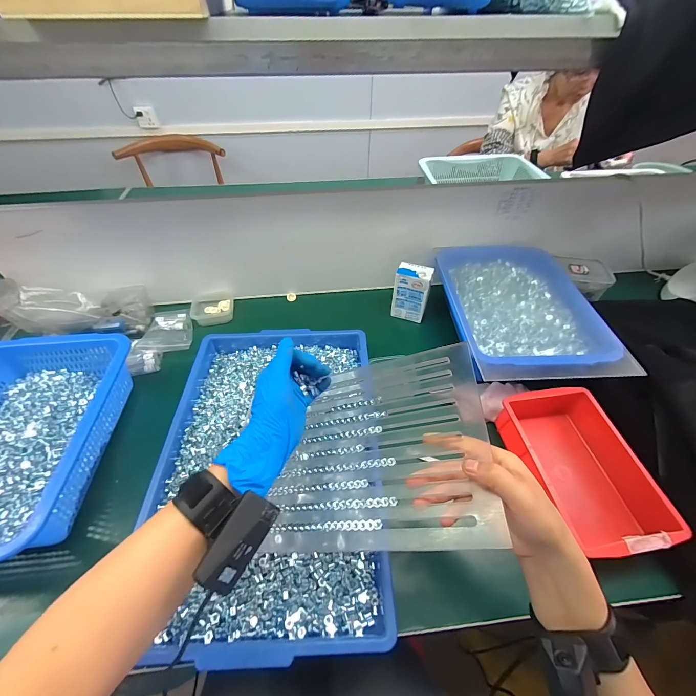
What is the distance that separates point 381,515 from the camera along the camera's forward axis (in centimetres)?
29.9

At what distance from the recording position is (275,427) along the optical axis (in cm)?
31.6

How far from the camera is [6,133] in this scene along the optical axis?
1266mm

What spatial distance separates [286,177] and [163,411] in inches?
77.16

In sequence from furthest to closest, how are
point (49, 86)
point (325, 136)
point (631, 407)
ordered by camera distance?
point (325, 136)
point (49, 86)
point (631, 407)

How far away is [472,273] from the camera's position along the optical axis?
2.097ft

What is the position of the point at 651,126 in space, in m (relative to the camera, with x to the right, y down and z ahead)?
(0.371, -0.271, 0.388)

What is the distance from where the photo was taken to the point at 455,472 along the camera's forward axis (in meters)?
0.30

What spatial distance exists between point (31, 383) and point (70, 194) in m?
1.47

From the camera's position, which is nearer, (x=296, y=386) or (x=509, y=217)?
(x=296, y=386)

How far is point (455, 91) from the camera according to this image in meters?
1.43

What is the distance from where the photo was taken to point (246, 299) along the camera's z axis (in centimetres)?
67.4

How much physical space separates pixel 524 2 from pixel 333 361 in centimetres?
49.6

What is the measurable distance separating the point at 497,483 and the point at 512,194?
1.814ft

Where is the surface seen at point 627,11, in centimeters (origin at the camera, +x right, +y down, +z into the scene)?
(29.3, -35.3, 33.3)

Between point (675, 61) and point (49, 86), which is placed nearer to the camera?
point (675, 61)

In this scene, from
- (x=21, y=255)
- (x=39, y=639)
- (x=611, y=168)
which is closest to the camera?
(x=39, y=639)

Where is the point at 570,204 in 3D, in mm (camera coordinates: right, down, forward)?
(520, -336, 742)

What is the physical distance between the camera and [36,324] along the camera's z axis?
56.9 cm

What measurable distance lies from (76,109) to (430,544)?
2.11 metres

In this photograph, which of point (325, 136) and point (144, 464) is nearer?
point (144, 464)

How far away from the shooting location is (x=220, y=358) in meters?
0.57

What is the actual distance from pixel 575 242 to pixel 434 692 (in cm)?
90.9
